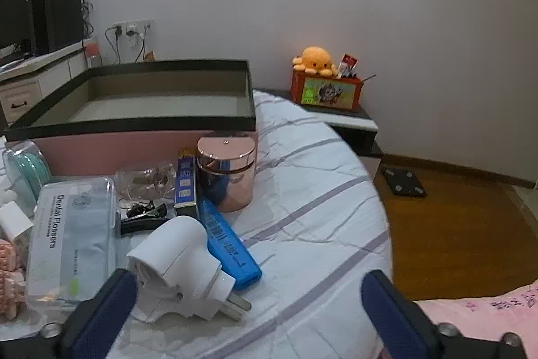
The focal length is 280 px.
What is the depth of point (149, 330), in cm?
13.8
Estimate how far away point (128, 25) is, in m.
1.167
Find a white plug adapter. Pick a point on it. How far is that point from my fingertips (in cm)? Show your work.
Where the fingertips would meet: at (249, 271), depth ~ 12.9 cm
White plug adapter: at (180, 269), depth ~ 13.0 cm
Ahead = object depth - fingertip depth = 13.0 - 12.9 = 0.1 cm
Right of the fingertips ~ -3.4 cm
Down from the fingertips ~ 0.0 cm
Total distance = sqrt(ahead**2 + right**2 + down**2) = sqrt(0.1**2 + (-3.4)**2 + 0.0**2) = 3.4 cm
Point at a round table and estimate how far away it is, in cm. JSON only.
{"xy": [297, 202], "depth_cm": 23.3}
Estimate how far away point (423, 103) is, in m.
1.395
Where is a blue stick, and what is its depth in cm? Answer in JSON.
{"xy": [230, 246], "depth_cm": 17.8}
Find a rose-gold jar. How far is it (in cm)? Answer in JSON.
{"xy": [227, 175], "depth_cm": 20.3}
